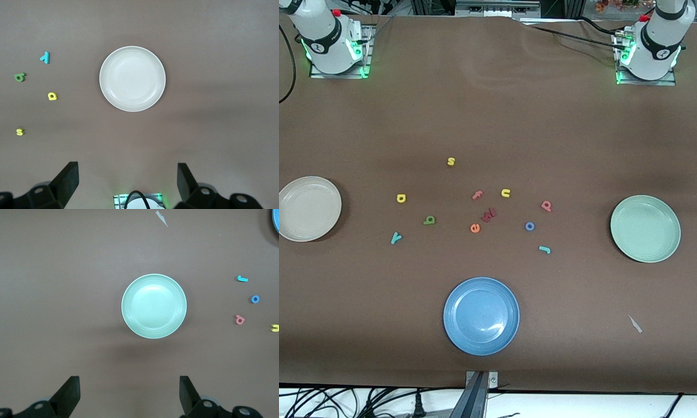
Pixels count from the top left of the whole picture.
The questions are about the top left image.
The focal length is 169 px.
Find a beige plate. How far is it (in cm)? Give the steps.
Pixel: (132, 78)
Endpoints: (99, 78), (165, 78)
Apparent size = 165 − 99 = 66 px
Physical size ≈ 20.1 cm
Distance from the camera = focal length × physical size ÷ apparent size = 169 × 20.1 ÷ 66 = 51.5 cm
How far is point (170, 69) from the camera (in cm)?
52.0
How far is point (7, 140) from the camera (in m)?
0.596
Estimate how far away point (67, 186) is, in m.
0.126
